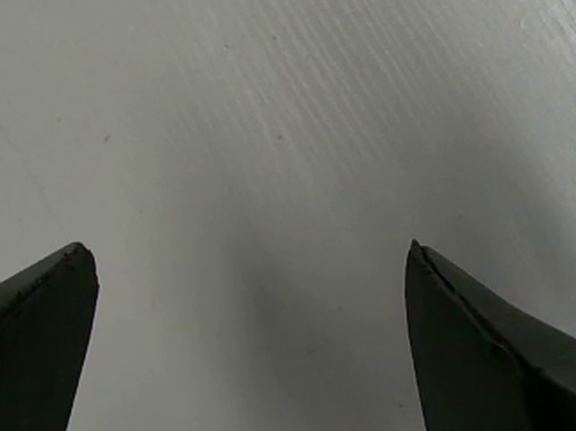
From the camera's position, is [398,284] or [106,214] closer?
[398,284]

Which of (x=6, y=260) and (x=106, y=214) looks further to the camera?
(x=6, y=260)

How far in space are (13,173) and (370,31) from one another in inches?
6.38

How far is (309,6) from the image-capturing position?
0.236 meters

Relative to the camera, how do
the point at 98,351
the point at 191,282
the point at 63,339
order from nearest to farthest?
the point at 63,339
the point at 191,282
the point at 98,351

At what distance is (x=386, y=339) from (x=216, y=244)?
7.2 cm

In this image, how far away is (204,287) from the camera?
10.70 inches

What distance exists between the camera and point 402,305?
0.809ft

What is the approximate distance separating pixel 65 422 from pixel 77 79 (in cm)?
17.3

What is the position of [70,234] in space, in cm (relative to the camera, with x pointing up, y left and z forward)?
(-0.8, 9.0, 28.8)

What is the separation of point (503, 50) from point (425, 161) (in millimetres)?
43

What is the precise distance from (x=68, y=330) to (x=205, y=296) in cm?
14.2

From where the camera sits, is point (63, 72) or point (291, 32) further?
point (63, 72)

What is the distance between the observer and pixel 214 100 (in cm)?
25.4

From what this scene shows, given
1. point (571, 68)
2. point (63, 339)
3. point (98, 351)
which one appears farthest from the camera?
point (98, 351)

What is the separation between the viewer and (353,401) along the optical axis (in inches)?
10.25

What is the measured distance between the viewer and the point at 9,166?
11.48 inches

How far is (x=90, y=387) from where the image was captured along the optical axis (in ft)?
0.987

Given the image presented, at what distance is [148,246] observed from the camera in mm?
276

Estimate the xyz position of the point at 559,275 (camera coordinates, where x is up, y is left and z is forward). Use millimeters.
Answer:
(-19, -87, 227)

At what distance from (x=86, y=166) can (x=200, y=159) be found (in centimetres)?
5.1

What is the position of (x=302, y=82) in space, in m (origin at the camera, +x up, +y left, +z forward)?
(0.046, -0.005, 0.242)

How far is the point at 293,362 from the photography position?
0.870ft
